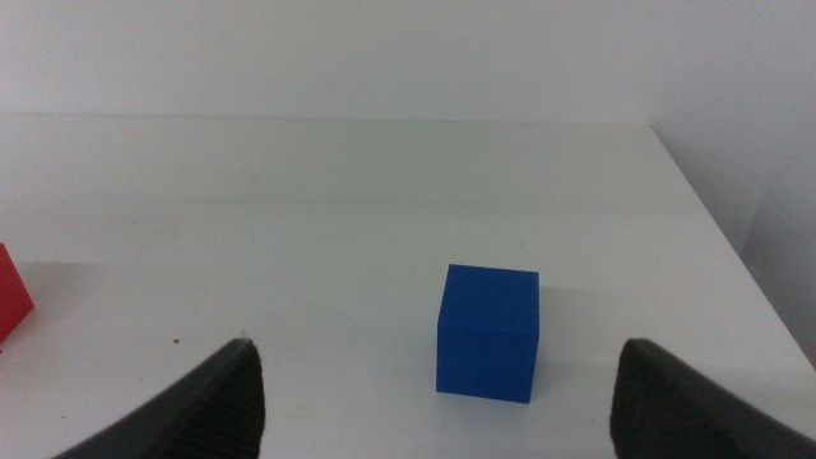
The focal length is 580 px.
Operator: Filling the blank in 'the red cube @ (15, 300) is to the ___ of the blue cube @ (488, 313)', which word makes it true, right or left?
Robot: Left
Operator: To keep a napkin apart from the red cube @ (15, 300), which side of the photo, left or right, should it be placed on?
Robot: Right
